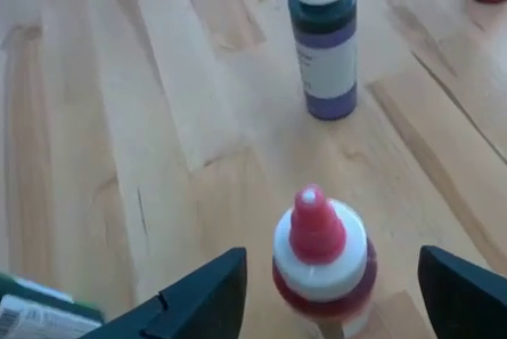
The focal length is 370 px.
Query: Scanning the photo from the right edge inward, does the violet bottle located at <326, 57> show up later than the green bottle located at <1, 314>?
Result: No.
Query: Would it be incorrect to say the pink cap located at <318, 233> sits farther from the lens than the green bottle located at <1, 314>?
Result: Yes.
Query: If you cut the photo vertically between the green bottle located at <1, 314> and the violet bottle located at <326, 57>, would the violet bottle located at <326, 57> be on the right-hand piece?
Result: Yes.
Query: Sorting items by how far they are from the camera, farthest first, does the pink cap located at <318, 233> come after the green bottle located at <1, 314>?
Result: Yes.
